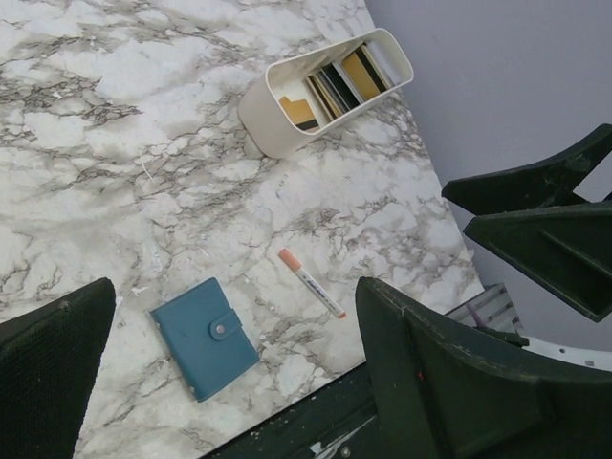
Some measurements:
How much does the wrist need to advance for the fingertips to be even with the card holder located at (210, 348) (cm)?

10.1 centimeters along the approach axis.

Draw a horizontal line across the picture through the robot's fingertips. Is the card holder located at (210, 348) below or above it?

The card holder located at (210, 348) appears below the robot's fingertips in the picture.

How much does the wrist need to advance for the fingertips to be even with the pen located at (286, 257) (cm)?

23.4 centimeters along the approach axis.

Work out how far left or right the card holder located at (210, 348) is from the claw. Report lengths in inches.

It comes to 1.5 inches left.

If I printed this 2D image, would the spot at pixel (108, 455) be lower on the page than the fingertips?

Yes.

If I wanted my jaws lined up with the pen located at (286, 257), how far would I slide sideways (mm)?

For the pen located at (286, 257): 49 millimeters right.

